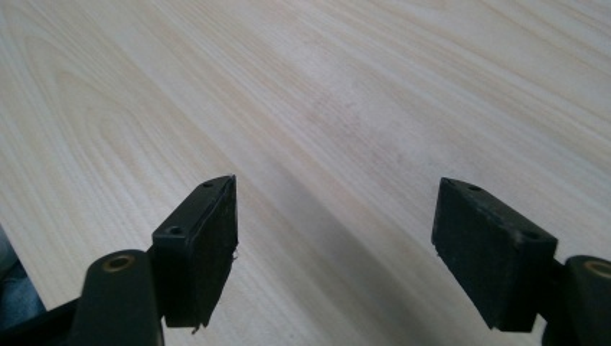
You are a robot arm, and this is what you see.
Report the depth value at the point at x=248, y=100.
1: 44.6 cm
2: 22.5 cm
3: 16.0 cm
4: 31.7 cm

3

distance the point at x=435, y=41 and the point at x=248, y=100
1: 9.7 cm
2: 6.9 cm

1

Which would the camera see as farther away: the point at x=456, y=283 or the point at x=238, y=52?
1: the point at x=456, y=283
2: the point at x=238, y=52

2

What is the distance between the point at x=45, y=293 and the point at x=407, y=312, measured point to point?
1: 4.2 cm
2: 8.3 cm
3: 2.1 cm
4: 16.4 cm

4

Say the depth of the point at x=407, y=312.
1: 12.1 cm
2: 2.8 cm
3: 5.8 cm

1

Camera-to-point at x=359, y=227 range?
1: 19.7 cm
2: 13.3 cm

2

is the point at x=45, y=293 closer than 33 cm to the camera
1: No
2: Yes

2

